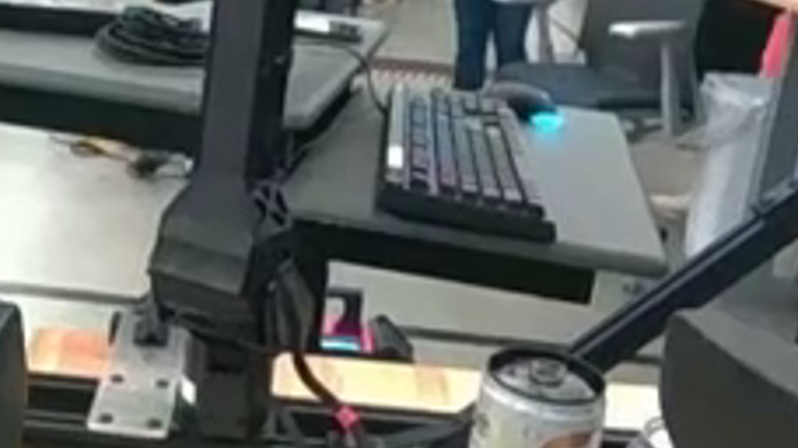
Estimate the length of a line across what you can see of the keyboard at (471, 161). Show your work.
Actual span ≈ 14.4 cm
Edges: (381, 148), (530, 171)
Span in the image = √((530 - 381)² + (171 - 148)²) = 151 px
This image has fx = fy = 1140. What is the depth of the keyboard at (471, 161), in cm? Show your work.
Depth = focal length × actual span / span in the image = 1140 × 14.4 / 151 = 108.7 cm
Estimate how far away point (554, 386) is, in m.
0.52
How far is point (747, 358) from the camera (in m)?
0.09
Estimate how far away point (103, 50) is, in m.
1.19
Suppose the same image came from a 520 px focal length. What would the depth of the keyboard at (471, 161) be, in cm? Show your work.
Depth = focal length × actual span / span in the image = 520 × 14.4 / 151 = 49.6 cm
